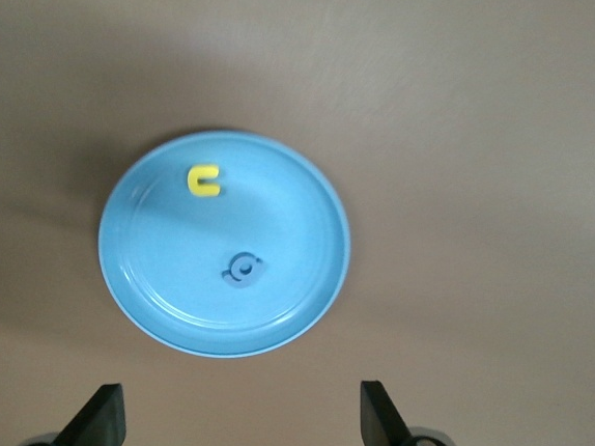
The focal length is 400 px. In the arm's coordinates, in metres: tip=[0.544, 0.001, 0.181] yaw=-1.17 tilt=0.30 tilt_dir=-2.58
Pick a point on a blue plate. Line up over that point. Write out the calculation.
Blue plate: pixel (224, 239)
Spot straight below the gripper: (242, 225)
Gap right in the image ≈ -0.015 m
Gap up in the image ≈ -0.012 m
Image right, in the arm's axes = (cos(yaw), sin(yaw)) = (cos(-1.17), sin(-1.17)) = (0.390, -0.921)
Image up, in the arm's axes = (-sin(yaw), cos(yaw)) = (0.921, 0.390)
Move = gap right × image right + gap up × image up = -0.015 × (0.390, -0.921) + (-0.012) × (0.921, 0.390) = (-0.017, 0.009) m
Goal = tip + move = (0.544, 0.001) + (-0.017, 0.009) = (0.527, 0.010) m
Length of the move = √((-0.017)² + 0.009²) = 0.019 m
Lined up to begin with (within 0.02 m)? 0.019 < 0.02, so yes
